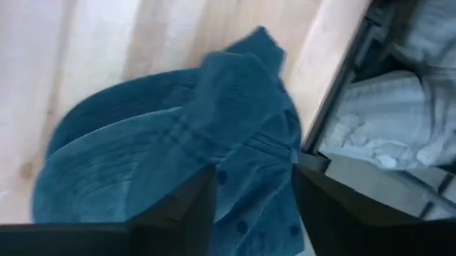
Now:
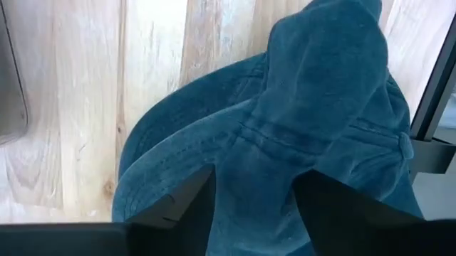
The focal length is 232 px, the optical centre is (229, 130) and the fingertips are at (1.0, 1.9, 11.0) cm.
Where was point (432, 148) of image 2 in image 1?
[316, 161]
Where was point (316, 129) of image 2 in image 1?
[221, 139]
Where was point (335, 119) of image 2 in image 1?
[236, 134]
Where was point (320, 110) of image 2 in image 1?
[226, 126]
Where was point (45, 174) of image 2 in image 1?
out of view
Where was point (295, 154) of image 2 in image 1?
[203, 155]
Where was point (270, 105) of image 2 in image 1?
[193, 116]
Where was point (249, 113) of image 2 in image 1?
[177, 118]
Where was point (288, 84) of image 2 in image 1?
[208, 103]
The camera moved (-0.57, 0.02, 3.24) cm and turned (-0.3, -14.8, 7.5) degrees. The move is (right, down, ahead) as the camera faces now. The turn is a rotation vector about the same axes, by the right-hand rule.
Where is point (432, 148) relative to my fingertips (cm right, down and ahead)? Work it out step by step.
Match in image 1: (316, 161)
Lens distortion: small
With the camera's turn undone = (316, 161) rotated by (0.3, 14.8, -7.5) degrees = (397, 147)
Shift in x = 397 - 432 = -35 px
Pixels from centre = 397 - 229 = 168 px
Depth = (focal length * move right - pixels from centre * move ahead) / shift = (232 * (-0.57) - 168 * 3.24) / (-35) = (-132.24 - 544.32) / (-35) = -676.56 / (-35) = 19.3 cm
Right of the camera ≈ 17.1 cm
Down from the camera ≈ 1.5 cm
From the fingertips = (right, down, depth) - fingertips = (17.1, 1.5, 19.3) - (1.0, 1.9, 11.0) = (16.1, -0.4, 8.3) cm
Between the fingers? no
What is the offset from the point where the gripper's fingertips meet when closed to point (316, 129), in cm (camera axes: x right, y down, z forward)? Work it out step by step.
Match in image 1: (221, 139)
Lens distortion: small
With the camera's turn undone = (221, 139) rotated by (0.3, 14.8, -7.5) degrees = (283, 135)
Shift in x = 283 - 316 = -33 px
Pixels from centre = 283 - 229 = 54 px
Depth = (focal length * move right - pixels from centre * move ahead) / shift = (232 * (-0.57) - 54 * 3.24) / (-33) = (-132.24 - 174.96) / (-33) = -307.2 / (-33) = 9.3 cm
Right of the camera = (x - centre x) * depth / focal length = (316 - 229) * 9.3 / 232 = 3.5 cm
Down from the camera = (y - centre y) * depth / focal length = (129 - 130) * 9.3 / 232 = 0.0 cm
From the fingertips = (right, down, depth) - fingertips = (3.5, 0.0, 9.3) - (1.0, 1.9, 11.0) = (2.5, -1.9, -1.7) cm
Between the fingers? no
